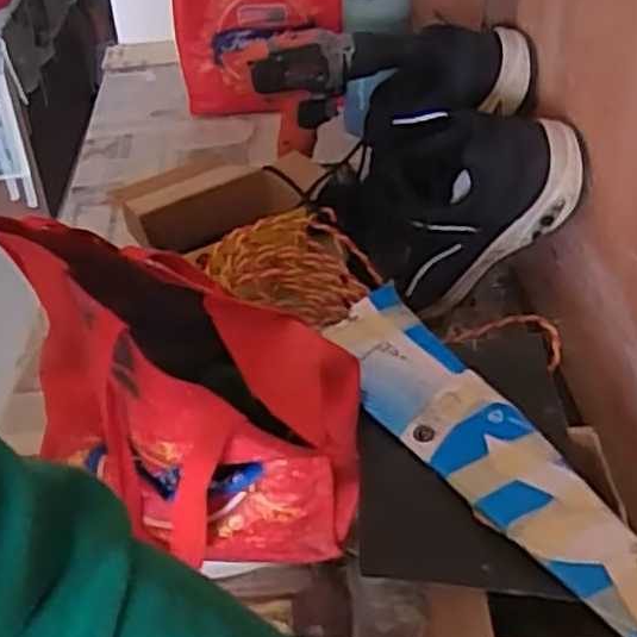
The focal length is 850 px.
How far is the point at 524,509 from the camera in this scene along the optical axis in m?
0.543

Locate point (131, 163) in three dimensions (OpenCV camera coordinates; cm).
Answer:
(-24.3, -20.1, 107.8)

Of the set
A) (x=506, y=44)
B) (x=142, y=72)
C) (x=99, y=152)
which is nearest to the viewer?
(x=506, y=44)

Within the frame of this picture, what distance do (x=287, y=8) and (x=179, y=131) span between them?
0.220 metres

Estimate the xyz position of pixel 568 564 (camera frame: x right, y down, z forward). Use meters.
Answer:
(0.142, 0.138, 0.510)

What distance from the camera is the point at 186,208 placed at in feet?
2.723

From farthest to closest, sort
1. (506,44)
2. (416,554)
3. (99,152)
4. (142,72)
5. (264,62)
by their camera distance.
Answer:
(142,72) → (99,152) → (264,62) → (506,44) → (416,554)

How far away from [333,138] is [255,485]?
46.8 centimetres

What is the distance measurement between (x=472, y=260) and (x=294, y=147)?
0.287 m

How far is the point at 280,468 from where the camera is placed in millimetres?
559

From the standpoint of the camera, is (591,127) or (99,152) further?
(99,152)

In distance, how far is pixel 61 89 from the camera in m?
2.297

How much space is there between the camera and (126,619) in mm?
268

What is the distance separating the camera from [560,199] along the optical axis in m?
0.658

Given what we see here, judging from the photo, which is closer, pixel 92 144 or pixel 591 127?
pixel 591 127

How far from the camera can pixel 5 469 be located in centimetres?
25.6

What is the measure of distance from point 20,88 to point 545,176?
5.343 ft

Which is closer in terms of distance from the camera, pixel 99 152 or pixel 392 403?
pixel 392 403

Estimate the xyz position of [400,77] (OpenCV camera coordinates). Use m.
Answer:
(0.081, -0.237, 0.819)

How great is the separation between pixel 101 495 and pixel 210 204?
58.0 cm

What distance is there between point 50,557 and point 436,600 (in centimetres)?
40.7

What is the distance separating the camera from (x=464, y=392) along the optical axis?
0.613 m

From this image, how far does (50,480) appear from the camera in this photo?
26.8 centimetres
